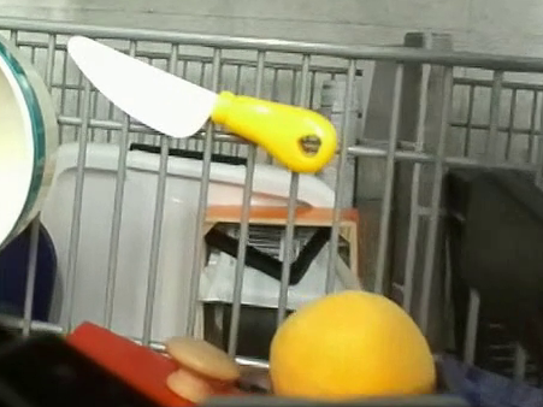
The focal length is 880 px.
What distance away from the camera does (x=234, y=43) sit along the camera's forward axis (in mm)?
407

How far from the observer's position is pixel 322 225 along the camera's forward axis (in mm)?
792

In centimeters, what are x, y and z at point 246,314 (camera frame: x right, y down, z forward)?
(-2.4, 9.7, 80.1)

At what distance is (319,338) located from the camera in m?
0.377

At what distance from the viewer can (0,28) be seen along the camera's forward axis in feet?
1.343

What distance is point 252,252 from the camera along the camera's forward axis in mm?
798

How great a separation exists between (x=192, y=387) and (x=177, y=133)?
11.3 cm

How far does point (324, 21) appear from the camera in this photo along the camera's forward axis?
3.711ft

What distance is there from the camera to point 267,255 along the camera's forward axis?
797mm

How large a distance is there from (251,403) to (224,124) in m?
0.307

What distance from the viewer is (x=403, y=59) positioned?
1.349 feet

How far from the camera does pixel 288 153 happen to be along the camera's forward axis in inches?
15.75

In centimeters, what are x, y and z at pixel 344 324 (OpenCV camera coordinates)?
(2.8, 4.8, 37.9)

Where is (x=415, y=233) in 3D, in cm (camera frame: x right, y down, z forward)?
(13.8, 2.7, 94.3)
